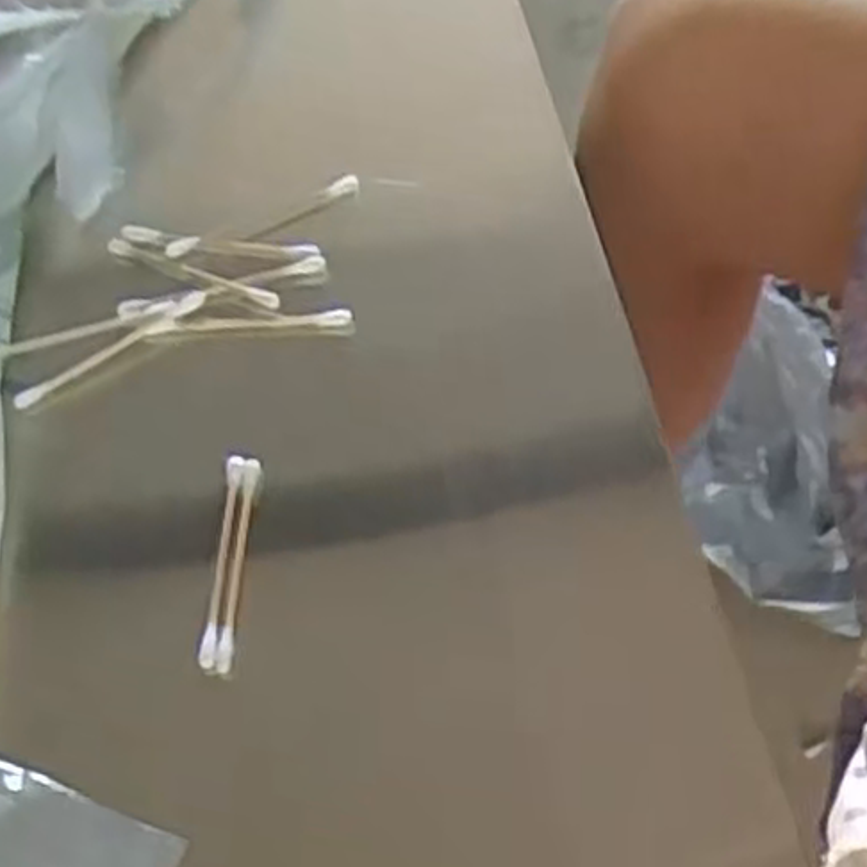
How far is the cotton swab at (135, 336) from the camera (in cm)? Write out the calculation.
Edges: (13, 399), (205, 293)
Physical span ≈ 7.3 cm
Apparent span = √((205 − 13)² + (399 − 293)²) = 219 px
Focal length ≈ 1320 px
Distance from the camera = focal length × physical span / apparent span = 1320 × 7.3 / 219 = 44.0 cm
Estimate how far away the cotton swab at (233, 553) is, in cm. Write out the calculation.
Edges: (246, 457), (212, 677)
Physical span ≈ 6.7 cm
Apparent span = √((246 − 212)² + (677 − 457)²) = 223 px
Distance from the camera = focal length × physical span / apparent span = 1320 × 6.7 / 223 = 39.7 cm
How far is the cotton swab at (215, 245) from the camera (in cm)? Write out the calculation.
Edges: (109, 241), (318, 248)
Physical span ≈ 7.2 cm
Apparent span = √((318 − 109)² + (248 − 241)²) = 209 px
Distance from the camera = focal length × physical span / apparent span = 1320 × 7.2 / 209 = 45.5 cm
